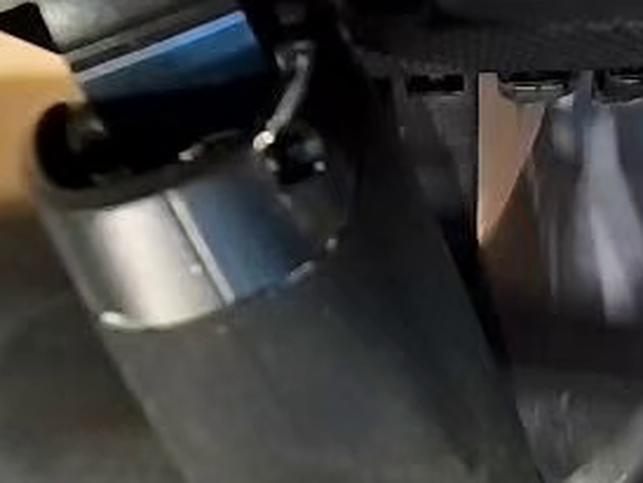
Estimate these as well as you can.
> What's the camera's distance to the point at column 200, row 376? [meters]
0.061
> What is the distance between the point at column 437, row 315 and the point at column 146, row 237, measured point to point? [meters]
0.026
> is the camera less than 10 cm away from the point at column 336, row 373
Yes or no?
Yes.
